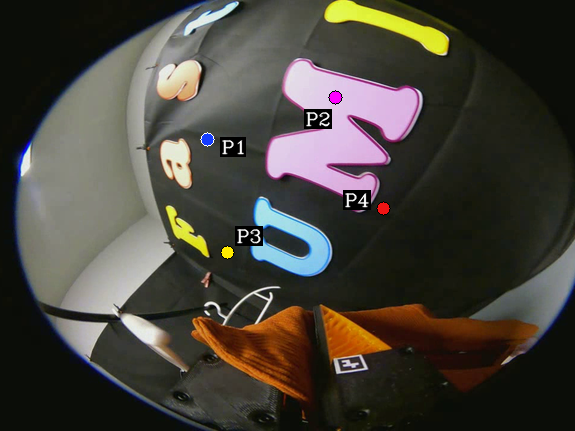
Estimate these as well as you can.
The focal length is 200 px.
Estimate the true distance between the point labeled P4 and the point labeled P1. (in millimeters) 542 mm
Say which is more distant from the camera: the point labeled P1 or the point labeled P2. the point labeled P1
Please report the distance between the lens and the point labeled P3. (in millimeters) 806 mm
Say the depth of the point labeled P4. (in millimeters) 392 mm
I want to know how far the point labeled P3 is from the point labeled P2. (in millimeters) 762 mm
